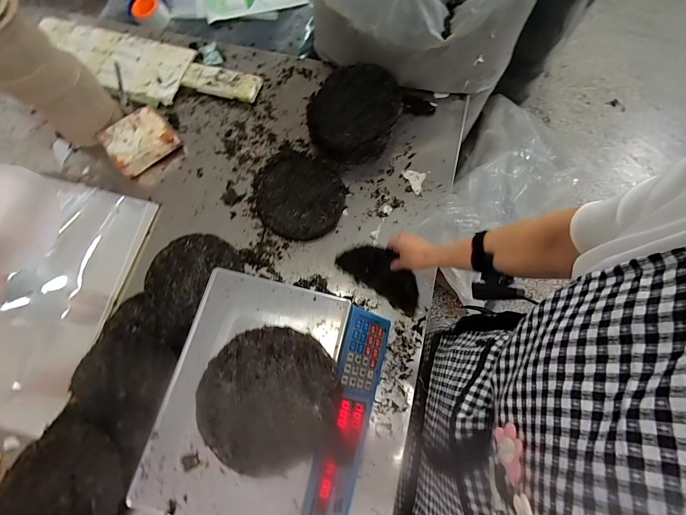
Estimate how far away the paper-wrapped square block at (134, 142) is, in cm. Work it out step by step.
Endpoints: (111, 159), (168, 122)
True span ~ 16.4 cm
Span in the image = sqrt((168 - 111)**2 + (159 - 122)**2) = 68 px
Focal length ~ 340 px
Depth = focal length * true span / span in the image = 340 * 16.4 / 68 = 82.0 cm
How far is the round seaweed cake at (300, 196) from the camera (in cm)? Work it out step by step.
Endpoints: (295, 151), (295, 241)
True span ~ 20.9 cm
Span in the image = 241 - 151 = 90 px
Depth = focal length * true span / span in the image = 340 * 20.9 / 90 = 79.0 cm
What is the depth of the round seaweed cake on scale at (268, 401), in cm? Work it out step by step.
Endpoints: (268, 325), (268, 476)
True span ~ 20.9 cm
Span in the image = 476 - 325 = 151 px
Depth = focal length * true span / span in the image = 340 * 20.9 / 151 = 47.1 cm
